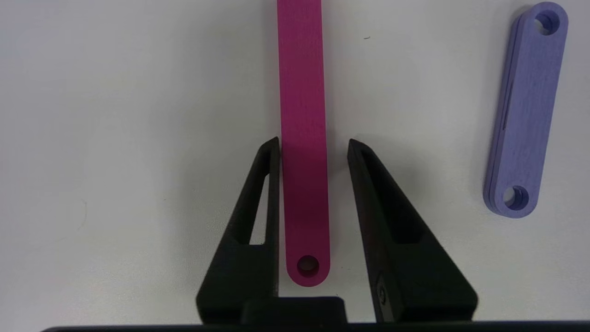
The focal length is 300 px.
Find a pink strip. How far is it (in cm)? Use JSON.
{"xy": [297, 44], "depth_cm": 11.2}
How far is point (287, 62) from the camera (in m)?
0.11
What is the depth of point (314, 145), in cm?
11.5
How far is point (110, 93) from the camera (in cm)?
13.0
